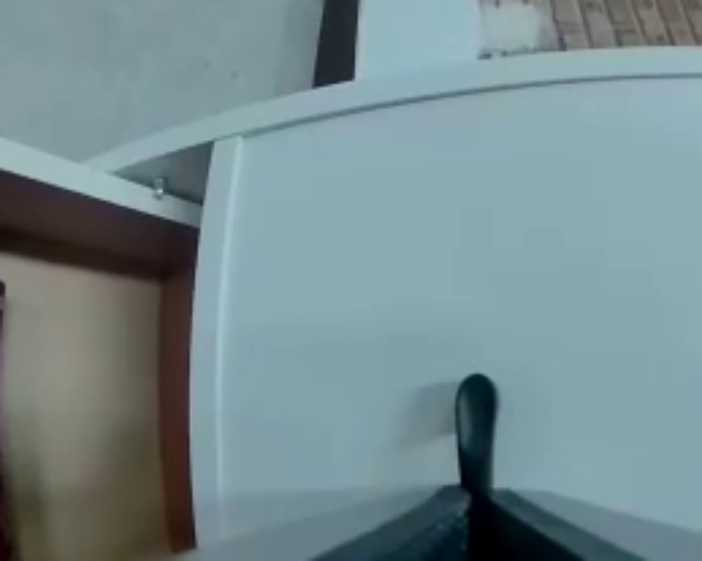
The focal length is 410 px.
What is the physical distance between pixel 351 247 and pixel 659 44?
3.012 feet

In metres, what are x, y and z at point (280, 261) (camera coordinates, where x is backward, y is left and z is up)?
(-0.141, 0.024, 0.006)

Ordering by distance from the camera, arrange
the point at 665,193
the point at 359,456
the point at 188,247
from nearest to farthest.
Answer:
the point at 665,193 → the point at 359,456 → the point at 188,247

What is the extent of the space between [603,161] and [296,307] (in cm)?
10.6

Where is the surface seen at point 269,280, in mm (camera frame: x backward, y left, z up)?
(-141, 27, 0)

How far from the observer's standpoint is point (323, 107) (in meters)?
0.146

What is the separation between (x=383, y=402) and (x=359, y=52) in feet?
2.781

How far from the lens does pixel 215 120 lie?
0.166 meters

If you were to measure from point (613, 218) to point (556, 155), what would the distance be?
26 mm

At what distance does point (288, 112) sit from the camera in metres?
0.152

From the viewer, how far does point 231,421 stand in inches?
5.33

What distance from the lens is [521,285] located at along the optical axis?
10.7cm

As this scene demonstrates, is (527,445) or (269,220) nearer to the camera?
(527,445)

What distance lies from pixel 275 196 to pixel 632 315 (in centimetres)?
12.3

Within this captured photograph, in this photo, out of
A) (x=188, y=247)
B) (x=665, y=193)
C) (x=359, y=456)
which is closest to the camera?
(x=665, y=193)

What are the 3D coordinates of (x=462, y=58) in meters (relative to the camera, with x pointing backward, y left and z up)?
(-0.765, -0.208, 0.462)

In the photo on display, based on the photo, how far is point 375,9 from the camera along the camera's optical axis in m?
0.830

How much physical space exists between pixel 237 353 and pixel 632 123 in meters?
0.149

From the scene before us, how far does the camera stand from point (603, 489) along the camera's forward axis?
0.321 ft

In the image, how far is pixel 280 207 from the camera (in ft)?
0.479

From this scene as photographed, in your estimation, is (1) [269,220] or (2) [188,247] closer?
(1) [269,220]

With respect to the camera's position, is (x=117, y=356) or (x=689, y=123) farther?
(x=117, y=356)

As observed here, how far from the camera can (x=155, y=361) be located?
0.283m
